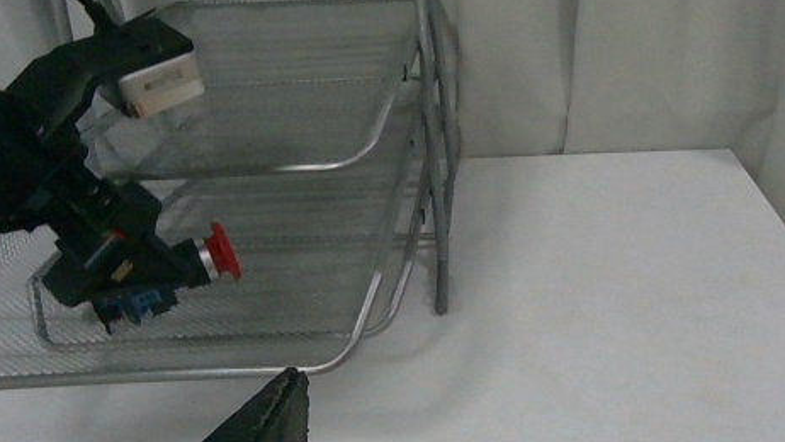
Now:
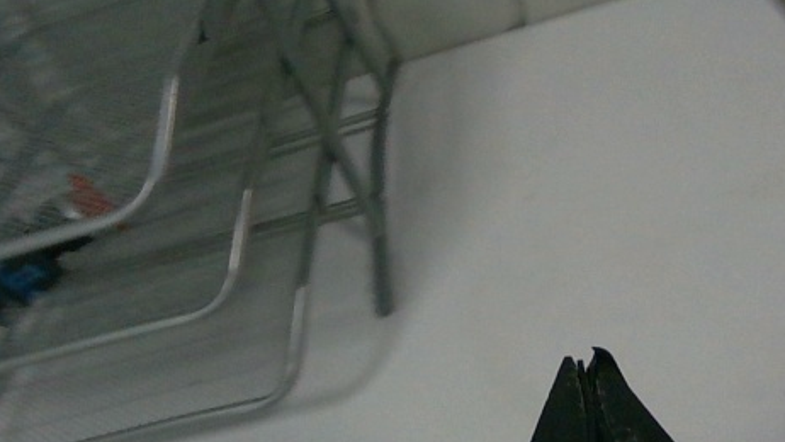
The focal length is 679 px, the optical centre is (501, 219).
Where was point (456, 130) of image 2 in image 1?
[503, 209]
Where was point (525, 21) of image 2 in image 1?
[564, 150]
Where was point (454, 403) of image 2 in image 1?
[490, 376]
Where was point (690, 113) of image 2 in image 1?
[682, 232]
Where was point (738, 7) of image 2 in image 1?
[723, 174]
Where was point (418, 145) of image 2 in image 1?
[473, 213]
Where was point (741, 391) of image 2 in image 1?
[703, 399]
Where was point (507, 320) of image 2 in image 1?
[535, 333]
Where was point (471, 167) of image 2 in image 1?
[514, 234]
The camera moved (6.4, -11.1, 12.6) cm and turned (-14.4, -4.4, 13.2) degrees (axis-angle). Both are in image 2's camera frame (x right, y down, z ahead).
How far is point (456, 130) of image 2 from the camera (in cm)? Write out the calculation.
In image 1: (503, 209)
Lens distortion: small
Without the rotation = (503, 209) rotated by (14.4, 4.4, -13.2) degrees = (533, 29)
Parallax in y = 29 - 130 = -101 px
Pixels from centre = 29 - 219 = -190 px
Depth = (focal length * move down - pixels from centre * move ahead) / parallax = (679 * (-11.1) - (-190) * 12.6) / (-101) = (-7536.9 - (-2394)) / (-101) = -5142.9 / (-101) = 50.9 cm
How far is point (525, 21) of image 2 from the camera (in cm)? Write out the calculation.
In image 1: (564, 150)
Lens distortion: small
Without the rotation = (564, 150) rotated by (14.4, 4.4, -13.2) degrees = (583, -51)
Parallax in y = -51 - 21 = -72 px
Pixels from centre = -51 - 219 = -270 px
Depth = (focal length * move down - pixels from centre * move ahead) / parallax = (679 * (-11.1) - (-270) * 12.6) / (-72) = (-7536.9 - (-3402)) / (-72) = -4134.9 / (-72) = 57.4 cm
